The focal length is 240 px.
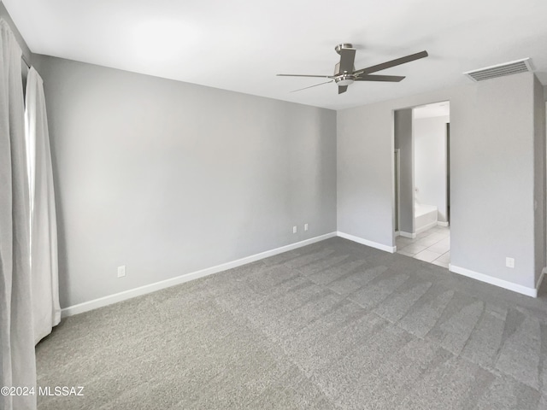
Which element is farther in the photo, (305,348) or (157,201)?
(157,201)

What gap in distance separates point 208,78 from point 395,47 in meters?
2.09

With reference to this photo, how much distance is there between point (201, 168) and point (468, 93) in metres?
3.72

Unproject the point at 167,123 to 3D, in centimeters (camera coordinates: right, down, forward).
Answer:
(-132, -101, 299)

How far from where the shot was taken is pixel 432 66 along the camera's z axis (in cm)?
265

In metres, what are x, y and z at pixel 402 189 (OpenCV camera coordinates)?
(2.76, -0.34, 5.16)

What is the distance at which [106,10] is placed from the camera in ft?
5.58

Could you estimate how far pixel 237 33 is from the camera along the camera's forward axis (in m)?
2.00

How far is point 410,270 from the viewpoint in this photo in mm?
3559

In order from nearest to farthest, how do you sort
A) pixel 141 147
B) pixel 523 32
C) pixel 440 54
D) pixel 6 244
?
pixel 6 244
pixel 523 32
pixel 440 54
pixel 141 147

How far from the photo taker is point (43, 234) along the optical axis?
7.00 feet

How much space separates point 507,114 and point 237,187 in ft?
11.7

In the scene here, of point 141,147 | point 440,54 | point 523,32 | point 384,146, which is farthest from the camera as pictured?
point 384,146

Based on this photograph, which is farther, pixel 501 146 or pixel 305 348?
pixel 501 146

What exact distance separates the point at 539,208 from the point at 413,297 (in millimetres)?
2069

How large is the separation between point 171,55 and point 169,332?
2694 millimetres

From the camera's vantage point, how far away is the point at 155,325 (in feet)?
7.82

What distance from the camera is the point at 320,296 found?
113 inches

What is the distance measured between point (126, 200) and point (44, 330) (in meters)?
1.37

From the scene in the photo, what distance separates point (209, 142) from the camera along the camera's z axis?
3342mm

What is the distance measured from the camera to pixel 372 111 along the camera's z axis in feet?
14.3

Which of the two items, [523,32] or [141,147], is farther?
[141,147]

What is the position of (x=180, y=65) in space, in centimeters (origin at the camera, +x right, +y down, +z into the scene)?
(-100, -151, 261)
